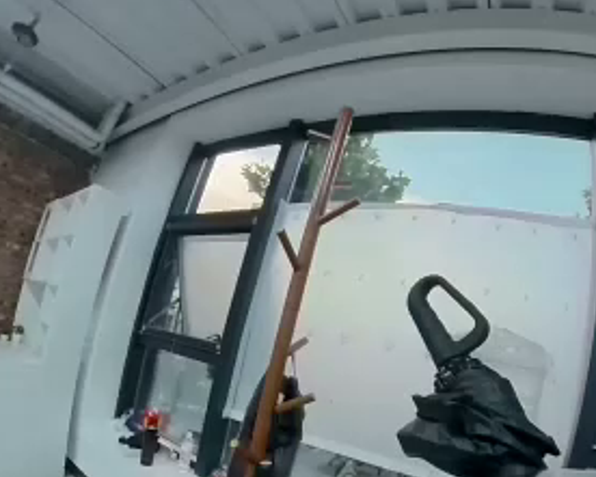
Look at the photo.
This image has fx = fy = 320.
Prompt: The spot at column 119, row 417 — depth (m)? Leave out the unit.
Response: 1.94

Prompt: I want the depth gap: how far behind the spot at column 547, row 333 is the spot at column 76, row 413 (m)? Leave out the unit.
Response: 0.72

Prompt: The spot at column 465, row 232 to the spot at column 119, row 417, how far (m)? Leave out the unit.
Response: 2.46

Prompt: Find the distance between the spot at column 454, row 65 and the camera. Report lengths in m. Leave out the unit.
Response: 1.48

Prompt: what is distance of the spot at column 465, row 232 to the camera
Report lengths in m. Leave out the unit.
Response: 1.42

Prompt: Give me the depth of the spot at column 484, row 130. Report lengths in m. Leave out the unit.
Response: 1.63

